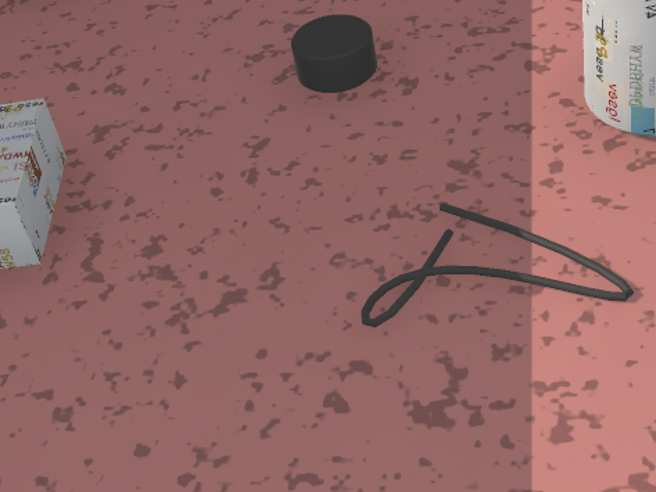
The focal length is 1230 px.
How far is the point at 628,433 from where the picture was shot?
1.497 ft

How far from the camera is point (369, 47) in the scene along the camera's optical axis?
650 mm

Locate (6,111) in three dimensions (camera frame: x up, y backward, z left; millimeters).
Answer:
(67, -620, 161)

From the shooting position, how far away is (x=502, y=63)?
2.136 feet

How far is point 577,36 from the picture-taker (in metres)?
0.658

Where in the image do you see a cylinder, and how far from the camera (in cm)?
(334, 53), 64.2 cm

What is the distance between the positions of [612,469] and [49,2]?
0.497 metres

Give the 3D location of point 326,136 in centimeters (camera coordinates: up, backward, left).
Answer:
(5.6, -62.7, 0.1)

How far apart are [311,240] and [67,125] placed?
0.182 metres

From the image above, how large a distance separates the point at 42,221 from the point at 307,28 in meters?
0.178

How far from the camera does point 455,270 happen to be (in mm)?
533

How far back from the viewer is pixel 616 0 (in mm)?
539

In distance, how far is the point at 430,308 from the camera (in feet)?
1.714

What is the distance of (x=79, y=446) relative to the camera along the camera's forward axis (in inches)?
19.52
